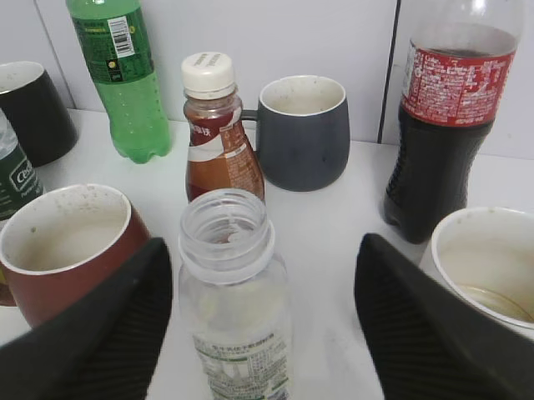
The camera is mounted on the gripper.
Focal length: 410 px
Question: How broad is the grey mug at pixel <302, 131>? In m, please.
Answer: approx. 0.083 m

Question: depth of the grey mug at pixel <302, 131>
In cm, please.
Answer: approx. 33.3 cm

